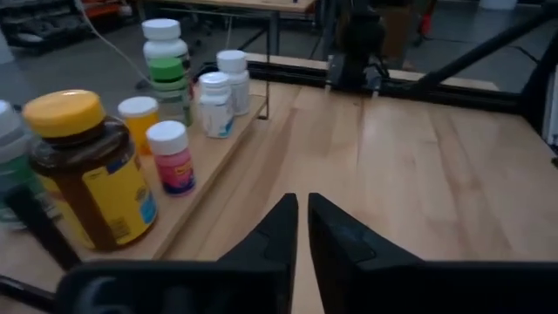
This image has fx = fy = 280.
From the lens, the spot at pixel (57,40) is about 3.135 meters away.
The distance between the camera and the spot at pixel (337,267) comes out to 0.071 meters.
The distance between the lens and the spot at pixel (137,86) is 2.424 meters.
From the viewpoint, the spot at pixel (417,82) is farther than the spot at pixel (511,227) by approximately 0.281 meters.
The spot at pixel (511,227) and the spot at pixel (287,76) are 0.522 meters apart.
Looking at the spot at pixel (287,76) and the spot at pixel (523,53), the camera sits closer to the spot at pixel (287,76).
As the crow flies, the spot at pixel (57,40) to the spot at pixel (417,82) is 3.943 meters.
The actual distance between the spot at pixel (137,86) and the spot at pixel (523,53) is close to 4.155 meters.
